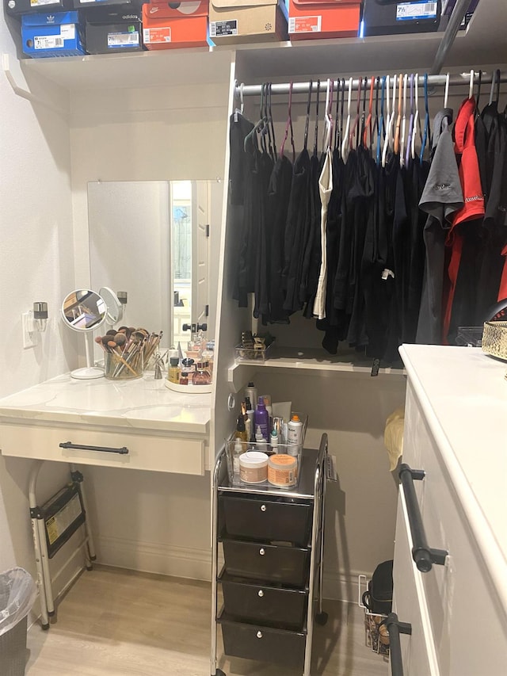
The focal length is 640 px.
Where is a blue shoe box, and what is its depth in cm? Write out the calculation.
Pixel: (51, 35)
Edge pixels: (21, 33), (81, 36)
Apparent span = sqrt((81 - 21)^2 + (36 - 33)^2) = 60 px
Physical span: about 19.1 cm
Depth = focal length * physical span / apparent span = 640 * 19.1 / 60 = 203.7 cm
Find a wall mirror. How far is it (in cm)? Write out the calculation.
Pixel: (156, 251)
Edge pixels: (134, 181), (186, 340)
Apparent span = sqrt((186 - 134)^2 + (340 - 181)^2) = 167 px
Physical span: about 63.2 cm
Depth = focal length * physical span / apparent span = 640 * 63.2 / 167 = 242.2 cm
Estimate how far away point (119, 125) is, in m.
2.362
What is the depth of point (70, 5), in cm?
204.2
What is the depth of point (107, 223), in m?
2.456
